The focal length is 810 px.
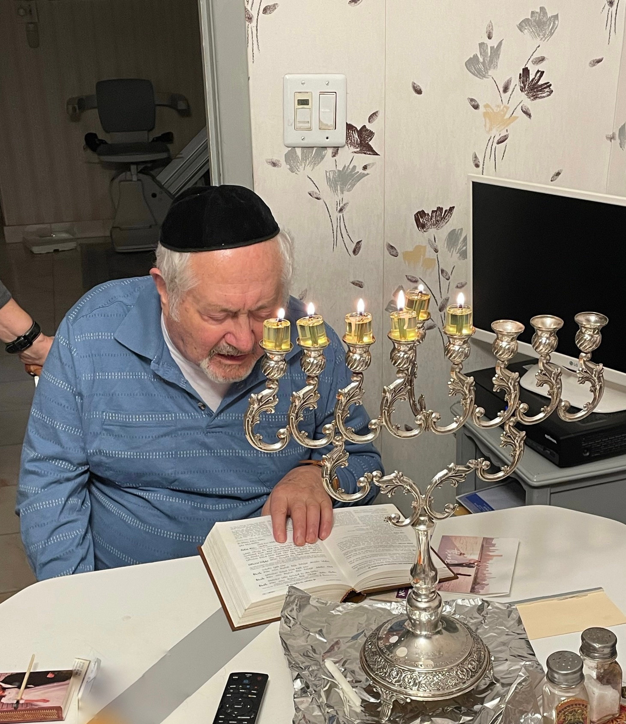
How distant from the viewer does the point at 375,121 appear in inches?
80.4

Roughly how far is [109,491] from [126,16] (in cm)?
564

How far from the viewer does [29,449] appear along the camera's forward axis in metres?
1.58

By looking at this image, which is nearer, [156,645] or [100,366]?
[156,645]

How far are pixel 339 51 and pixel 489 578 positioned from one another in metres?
1.28

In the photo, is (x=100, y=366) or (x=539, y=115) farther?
(x=539, y=115)

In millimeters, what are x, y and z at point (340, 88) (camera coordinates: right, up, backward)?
(68, 664, -1973)

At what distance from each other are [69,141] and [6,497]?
422 cm

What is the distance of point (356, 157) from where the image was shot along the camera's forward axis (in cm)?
205

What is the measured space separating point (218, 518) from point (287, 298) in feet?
1.52

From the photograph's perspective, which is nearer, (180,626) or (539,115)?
(180,626)

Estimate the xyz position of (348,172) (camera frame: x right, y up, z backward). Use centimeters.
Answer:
(9, 48, -206)

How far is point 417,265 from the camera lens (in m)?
2.19

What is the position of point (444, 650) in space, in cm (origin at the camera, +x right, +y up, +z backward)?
(17, -36, -103)

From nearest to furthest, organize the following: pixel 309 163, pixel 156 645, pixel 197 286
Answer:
pixel 156 645 < pixel 197 286 < pixel 309 163

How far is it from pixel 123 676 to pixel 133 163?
5425 mm

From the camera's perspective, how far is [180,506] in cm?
162

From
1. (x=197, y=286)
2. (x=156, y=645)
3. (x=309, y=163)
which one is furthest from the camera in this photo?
(x=309, y=163)

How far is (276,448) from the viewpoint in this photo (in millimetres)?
1003

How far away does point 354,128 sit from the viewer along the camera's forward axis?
2.03 meters

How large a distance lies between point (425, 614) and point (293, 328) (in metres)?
0.83

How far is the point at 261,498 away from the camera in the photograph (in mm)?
1686

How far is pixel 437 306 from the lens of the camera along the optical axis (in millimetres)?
2254
